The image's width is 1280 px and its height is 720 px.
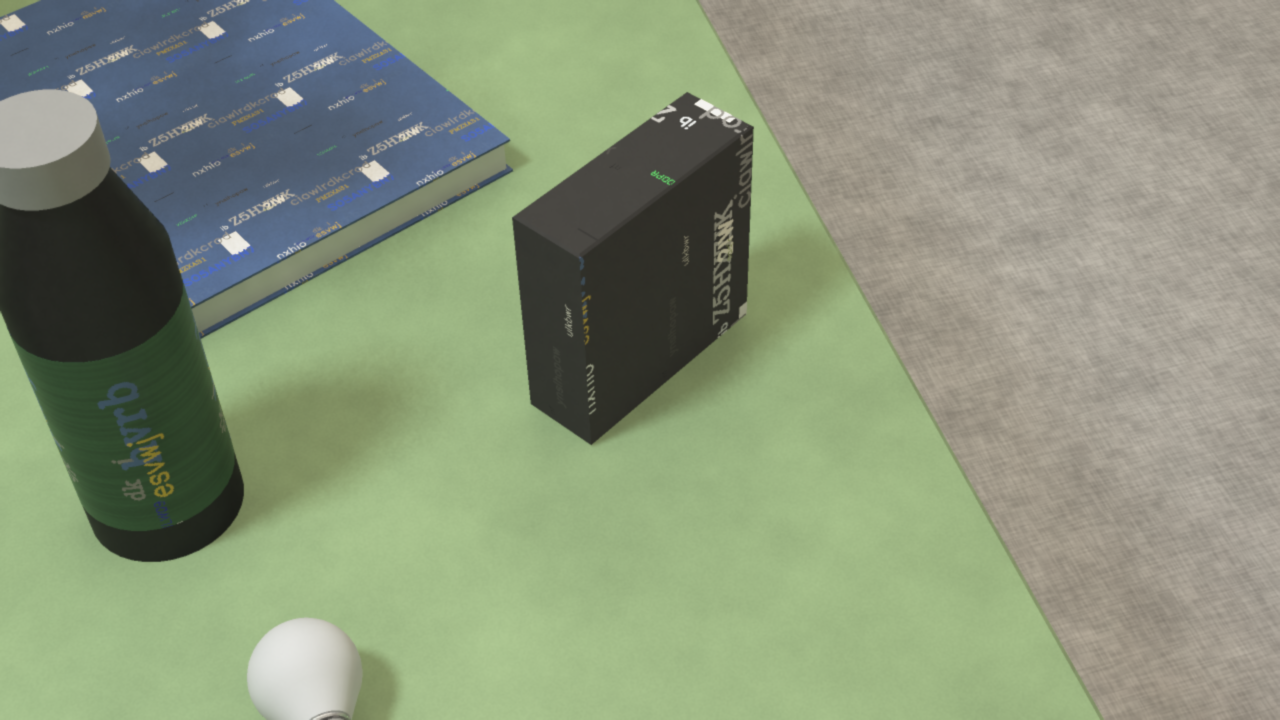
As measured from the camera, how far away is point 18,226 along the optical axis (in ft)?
1.315

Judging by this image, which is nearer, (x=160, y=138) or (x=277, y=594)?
(x=277, y=594)

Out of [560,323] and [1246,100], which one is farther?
[1246,100]

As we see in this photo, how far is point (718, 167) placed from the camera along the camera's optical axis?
486mm

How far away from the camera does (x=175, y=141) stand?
59.3 centimetres

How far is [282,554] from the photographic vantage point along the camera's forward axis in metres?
0.484

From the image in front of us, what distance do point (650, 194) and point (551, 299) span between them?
0.041 meters

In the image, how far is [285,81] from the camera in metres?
0.616

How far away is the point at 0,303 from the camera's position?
0.416 m

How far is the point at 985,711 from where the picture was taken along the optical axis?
0.443 m

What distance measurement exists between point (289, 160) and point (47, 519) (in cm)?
15.8

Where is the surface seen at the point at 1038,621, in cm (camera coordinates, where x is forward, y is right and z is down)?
(46.3, 11.1, 7.3)

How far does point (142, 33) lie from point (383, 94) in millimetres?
106

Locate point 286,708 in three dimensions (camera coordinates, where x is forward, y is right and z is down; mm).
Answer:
(423, -90, 89)

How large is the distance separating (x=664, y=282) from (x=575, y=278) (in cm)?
4.3

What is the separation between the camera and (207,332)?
0.546 m

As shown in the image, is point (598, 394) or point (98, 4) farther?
point (98, 4)
